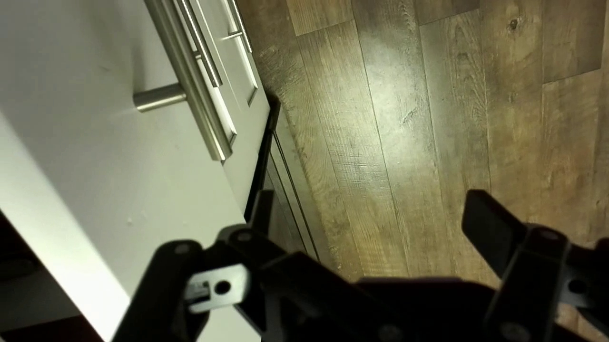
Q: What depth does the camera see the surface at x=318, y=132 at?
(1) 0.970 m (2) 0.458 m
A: 1
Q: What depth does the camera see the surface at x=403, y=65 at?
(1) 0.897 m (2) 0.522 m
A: 1
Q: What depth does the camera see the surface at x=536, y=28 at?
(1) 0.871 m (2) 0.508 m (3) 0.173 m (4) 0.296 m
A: 1
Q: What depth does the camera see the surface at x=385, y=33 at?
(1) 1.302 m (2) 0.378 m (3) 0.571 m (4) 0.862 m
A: 4
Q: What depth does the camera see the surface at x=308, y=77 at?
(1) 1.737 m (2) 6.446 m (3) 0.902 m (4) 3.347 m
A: 3
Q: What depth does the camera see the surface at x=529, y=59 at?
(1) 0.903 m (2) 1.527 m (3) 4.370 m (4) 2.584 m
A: 1
